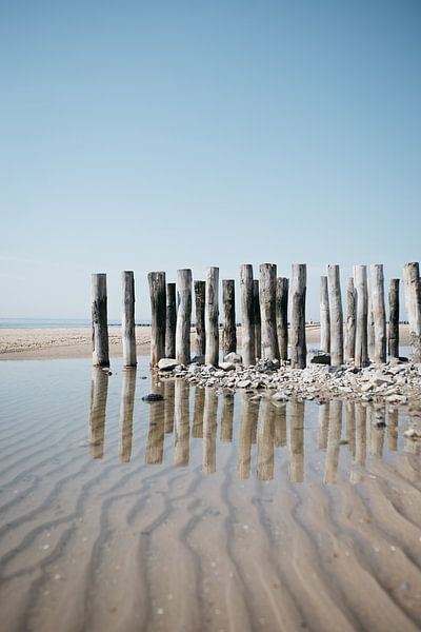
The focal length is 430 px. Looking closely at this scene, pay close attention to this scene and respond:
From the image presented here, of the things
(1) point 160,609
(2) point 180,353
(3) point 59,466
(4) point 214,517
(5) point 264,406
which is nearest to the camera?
(1) point 160,609

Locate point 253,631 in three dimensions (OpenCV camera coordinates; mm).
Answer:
(186, 1376, 1884)

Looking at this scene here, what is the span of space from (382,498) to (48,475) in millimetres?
2741

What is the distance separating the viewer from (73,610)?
2.02m

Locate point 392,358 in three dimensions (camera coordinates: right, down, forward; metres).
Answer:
(5.13, 1.20, 12.19)

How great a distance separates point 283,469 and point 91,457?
187 cm

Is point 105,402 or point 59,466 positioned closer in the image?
point 59,466

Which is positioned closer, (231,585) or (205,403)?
(231,585)

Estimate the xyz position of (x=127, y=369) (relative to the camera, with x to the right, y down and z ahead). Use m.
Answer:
(-2.22, 1.43, 11.60)

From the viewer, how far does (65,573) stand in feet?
7.55

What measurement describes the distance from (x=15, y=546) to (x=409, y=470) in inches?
126

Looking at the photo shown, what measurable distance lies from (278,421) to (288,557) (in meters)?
3.29

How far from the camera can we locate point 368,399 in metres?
6.97

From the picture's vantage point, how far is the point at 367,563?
239 cm

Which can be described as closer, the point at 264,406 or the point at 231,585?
the point at 231,585

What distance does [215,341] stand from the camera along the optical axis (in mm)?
10891

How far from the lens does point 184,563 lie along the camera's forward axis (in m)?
2.39

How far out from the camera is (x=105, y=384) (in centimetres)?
893

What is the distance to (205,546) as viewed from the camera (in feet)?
8.44

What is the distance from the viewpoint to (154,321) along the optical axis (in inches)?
453

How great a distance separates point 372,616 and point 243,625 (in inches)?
23.3

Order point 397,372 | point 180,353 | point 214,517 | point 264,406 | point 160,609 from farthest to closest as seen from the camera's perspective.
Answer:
point 180,353 → point 397,372 → point 264,406 → point 214,517 → point 160,609

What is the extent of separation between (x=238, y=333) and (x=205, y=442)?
70.7 ft
